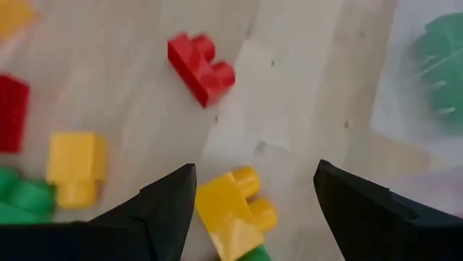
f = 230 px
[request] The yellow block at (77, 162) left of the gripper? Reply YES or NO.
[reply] YES.
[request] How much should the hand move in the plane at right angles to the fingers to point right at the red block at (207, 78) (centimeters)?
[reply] 3.2 centimeters to the left, 2.7 centimeters up.
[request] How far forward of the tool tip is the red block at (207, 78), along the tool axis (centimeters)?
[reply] 11.3 centimeters.
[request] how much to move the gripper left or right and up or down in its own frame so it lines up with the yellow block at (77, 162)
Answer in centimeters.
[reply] 12.8 centimeters to the left, 2.8 centimeters down.
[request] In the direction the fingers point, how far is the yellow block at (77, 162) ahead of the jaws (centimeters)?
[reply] 6.1 centimeters.
